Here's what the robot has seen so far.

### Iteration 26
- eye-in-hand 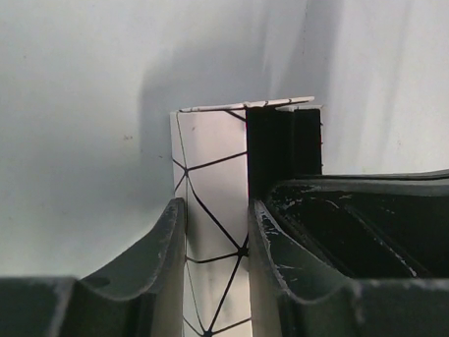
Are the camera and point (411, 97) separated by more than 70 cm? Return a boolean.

False

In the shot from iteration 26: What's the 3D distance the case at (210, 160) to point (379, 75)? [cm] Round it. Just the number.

18


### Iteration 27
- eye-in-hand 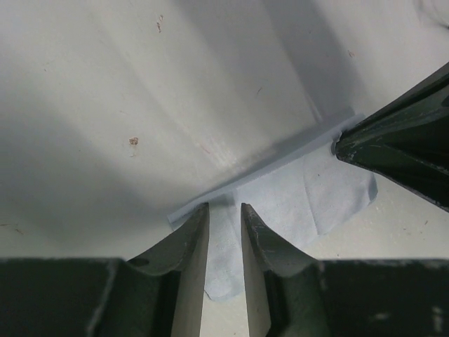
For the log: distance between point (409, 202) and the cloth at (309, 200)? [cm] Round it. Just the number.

10

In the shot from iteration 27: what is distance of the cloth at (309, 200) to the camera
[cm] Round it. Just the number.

18

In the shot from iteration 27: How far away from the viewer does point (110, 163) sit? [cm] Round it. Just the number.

13

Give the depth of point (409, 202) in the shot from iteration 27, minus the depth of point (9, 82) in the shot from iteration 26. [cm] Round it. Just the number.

10

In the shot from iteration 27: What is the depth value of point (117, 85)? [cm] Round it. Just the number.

13

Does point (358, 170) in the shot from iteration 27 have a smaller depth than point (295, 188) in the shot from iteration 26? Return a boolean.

False

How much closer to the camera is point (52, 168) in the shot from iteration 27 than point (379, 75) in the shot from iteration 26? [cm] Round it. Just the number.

14

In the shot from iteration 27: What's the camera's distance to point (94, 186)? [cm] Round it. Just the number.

13

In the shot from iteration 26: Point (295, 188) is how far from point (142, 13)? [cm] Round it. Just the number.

9

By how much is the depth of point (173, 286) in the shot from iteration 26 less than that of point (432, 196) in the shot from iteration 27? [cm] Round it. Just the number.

4

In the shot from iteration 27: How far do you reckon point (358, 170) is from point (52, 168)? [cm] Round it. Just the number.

18

